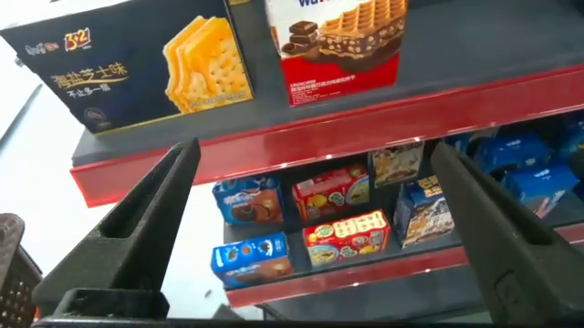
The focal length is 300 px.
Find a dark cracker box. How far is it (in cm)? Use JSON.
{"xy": [137, 63], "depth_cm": 22.7}
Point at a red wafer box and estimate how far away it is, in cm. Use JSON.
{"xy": [338, 46], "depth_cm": 22.0}
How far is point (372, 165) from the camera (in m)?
0.58
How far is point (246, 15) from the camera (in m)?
0.37
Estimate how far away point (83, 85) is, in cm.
23.2
